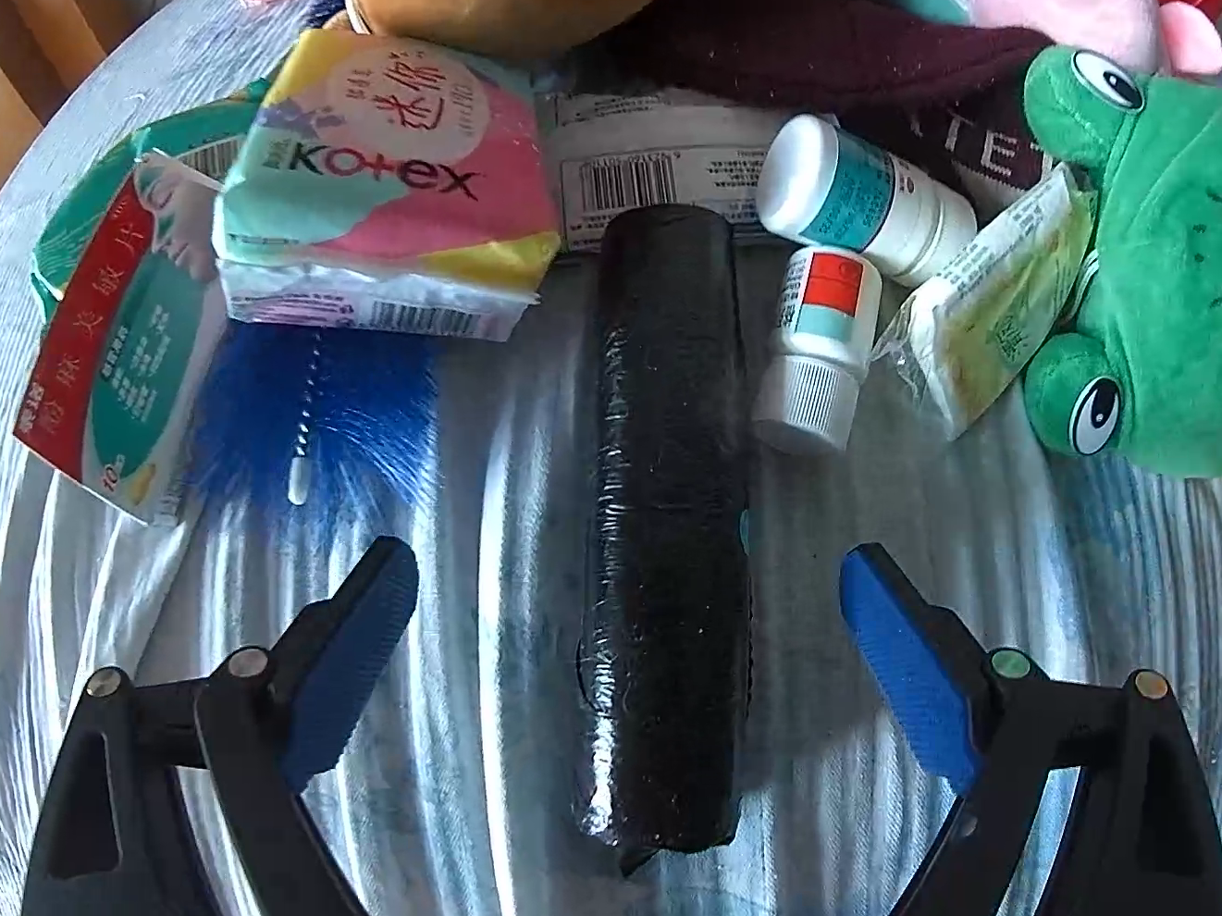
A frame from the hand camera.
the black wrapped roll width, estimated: 32 millimetres.
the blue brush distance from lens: 132 millimetres.
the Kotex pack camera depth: 104 millimetres.
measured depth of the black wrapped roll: 113 millimetres.
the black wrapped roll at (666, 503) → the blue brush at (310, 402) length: 94 millimetres.
